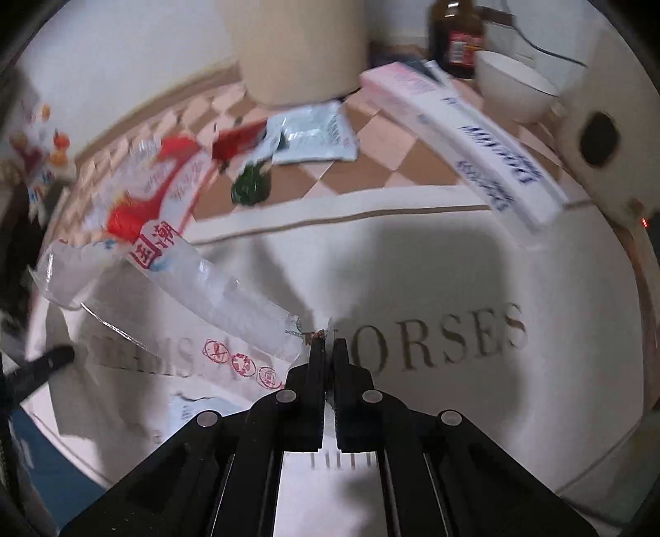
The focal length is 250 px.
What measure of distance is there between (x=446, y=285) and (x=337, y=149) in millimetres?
147

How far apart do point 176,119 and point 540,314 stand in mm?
497

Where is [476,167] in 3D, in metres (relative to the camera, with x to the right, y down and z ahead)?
(0.112, -0.086, 0.155)

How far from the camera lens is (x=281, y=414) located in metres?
0.075

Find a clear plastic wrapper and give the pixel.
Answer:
[198,280]

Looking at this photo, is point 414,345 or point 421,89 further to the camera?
point 421,89

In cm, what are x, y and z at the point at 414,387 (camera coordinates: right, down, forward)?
(5.1, 6.3, 13.6)

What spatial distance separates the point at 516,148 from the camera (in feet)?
0.452

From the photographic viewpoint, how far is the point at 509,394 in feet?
0.402

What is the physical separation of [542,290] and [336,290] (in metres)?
0.155

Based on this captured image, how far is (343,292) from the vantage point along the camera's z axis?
16.2cm

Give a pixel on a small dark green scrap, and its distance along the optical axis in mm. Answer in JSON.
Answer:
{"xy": [250, 188], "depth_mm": 205}

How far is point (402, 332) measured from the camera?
149 millimetres

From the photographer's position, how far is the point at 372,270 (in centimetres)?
16.4

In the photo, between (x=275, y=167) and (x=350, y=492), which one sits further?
(x=275, y=167)

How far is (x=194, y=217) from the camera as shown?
0.205 m

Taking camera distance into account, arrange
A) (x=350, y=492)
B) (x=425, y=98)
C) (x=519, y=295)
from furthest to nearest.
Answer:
1. (x=425, y=98)
2. (x=519, y=295)
3. (x=350, y=492)

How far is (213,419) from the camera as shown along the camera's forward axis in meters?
0.069

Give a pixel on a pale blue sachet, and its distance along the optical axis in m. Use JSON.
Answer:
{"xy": [317, 132], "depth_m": 0.218}

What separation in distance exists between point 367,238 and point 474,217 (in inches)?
3.40
